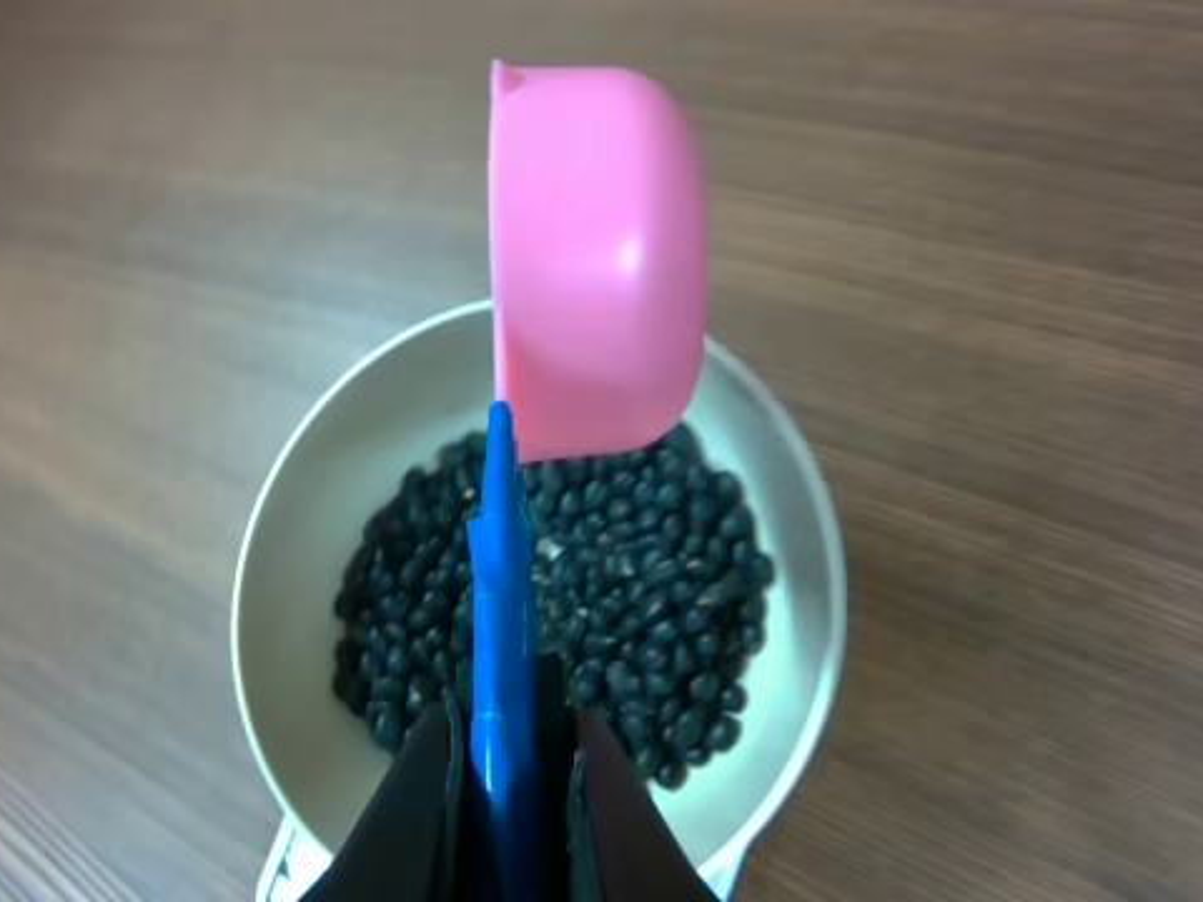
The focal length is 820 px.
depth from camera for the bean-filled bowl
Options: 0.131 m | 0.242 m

0.242 m

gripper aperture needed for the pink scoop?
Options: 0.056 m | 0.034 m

0.034 m

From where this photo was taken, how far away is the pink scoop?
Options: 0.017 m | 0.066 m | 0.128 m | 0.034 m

0.128 m

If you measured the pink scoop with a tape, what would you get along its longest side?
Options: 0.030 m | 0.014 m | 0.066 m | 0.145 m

0.066 m

